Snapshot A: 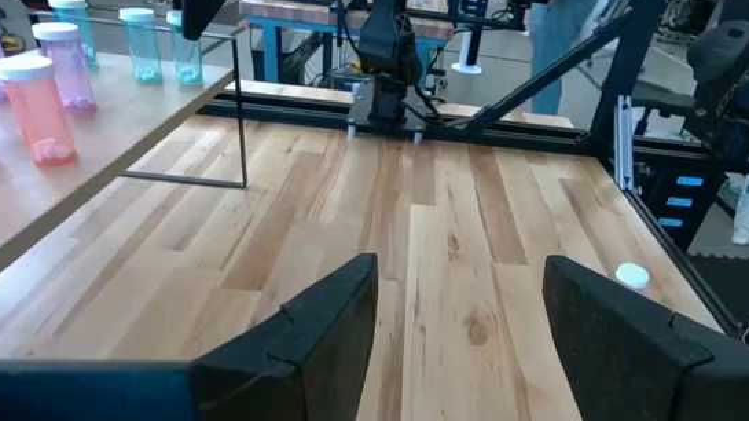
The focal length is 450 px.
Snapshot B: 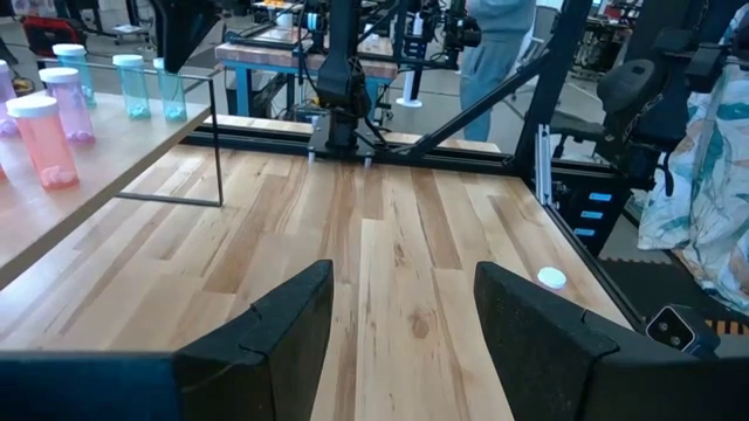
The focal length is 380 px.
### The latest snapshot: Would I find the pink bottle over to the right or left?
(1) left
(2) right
(1) left

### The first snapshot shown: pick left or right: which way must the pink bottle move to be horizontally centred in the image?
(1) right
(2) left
(1) right

